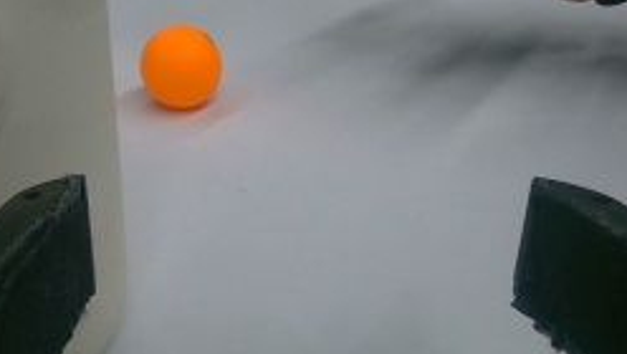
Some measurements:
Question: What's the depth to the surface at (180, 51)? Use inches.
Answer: 9.9 in

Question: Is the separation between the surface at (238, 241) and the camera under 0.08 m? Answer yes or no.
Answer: no

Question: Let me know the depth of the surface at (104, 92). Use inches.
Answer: 4.6 in

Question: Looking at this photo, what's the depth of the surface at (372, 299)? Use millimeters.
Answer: 179 mm

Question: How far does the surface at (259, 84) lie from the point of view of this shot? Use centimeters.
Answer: 30.7 cm

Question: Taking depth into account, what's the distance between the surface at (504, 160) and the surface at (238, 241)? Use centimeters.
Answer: 13.5 cm

